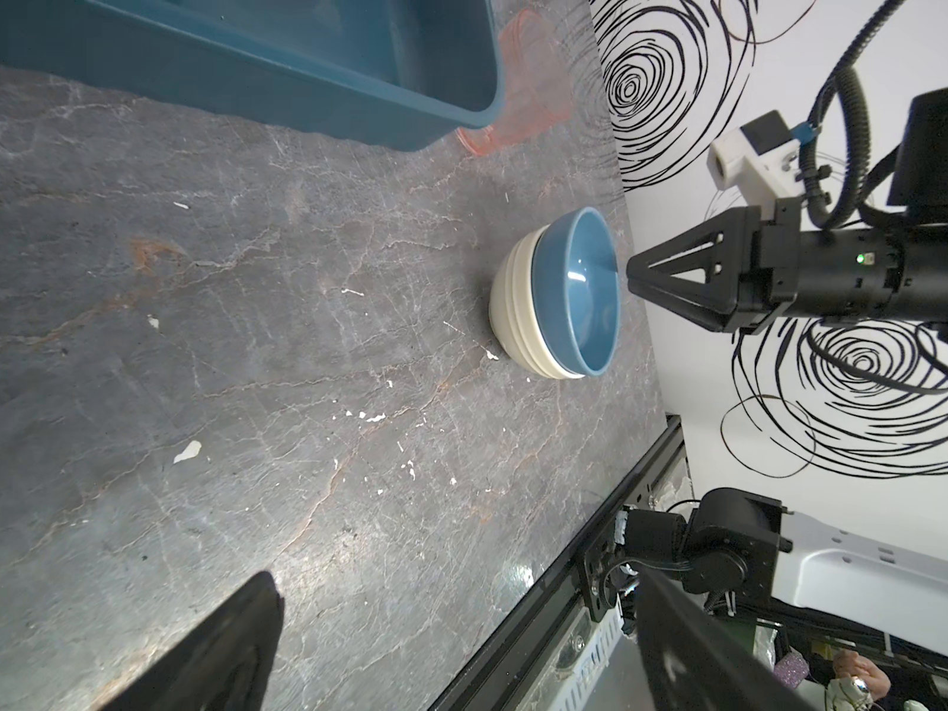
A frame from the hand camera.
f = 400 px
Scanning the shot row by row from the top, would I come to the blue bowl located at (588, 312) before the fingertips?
yes

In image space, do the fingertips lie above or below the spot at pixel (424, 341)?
below

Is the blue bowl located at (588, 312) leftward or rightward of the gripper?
right

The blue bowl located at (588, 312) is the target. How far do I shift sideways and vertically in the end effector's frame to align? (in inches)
right 4.5 inches, down 1.2 inches

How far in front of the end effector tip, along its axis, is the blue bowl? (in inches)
about 10.4 inches

